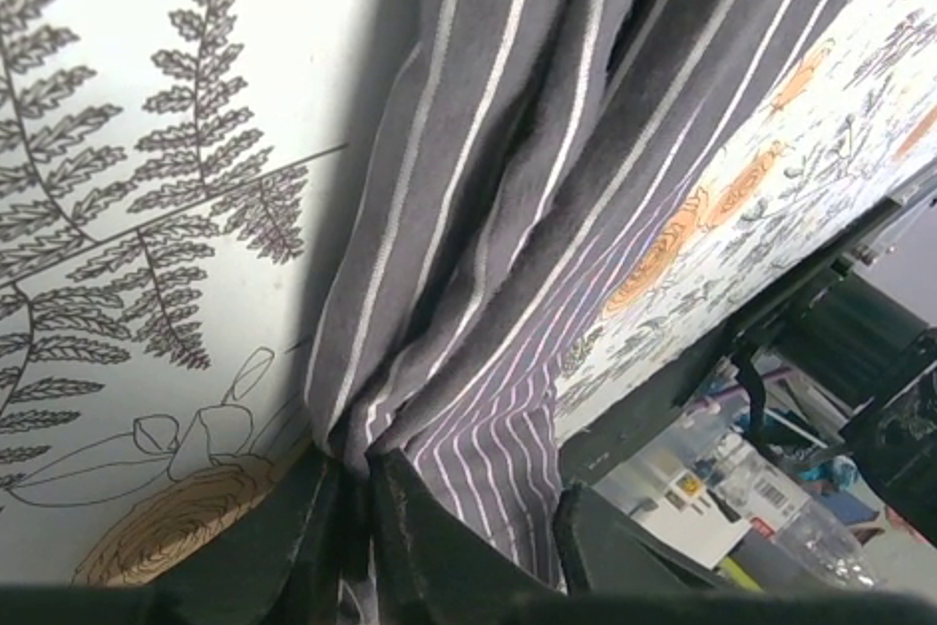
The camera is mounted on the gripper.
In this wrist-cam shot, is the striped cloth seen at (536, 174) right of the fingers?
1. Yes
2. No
1.
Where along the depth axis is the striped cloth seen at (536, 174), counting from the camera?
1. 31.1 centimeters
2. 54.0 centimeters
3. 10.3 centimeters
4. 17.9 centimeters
3.
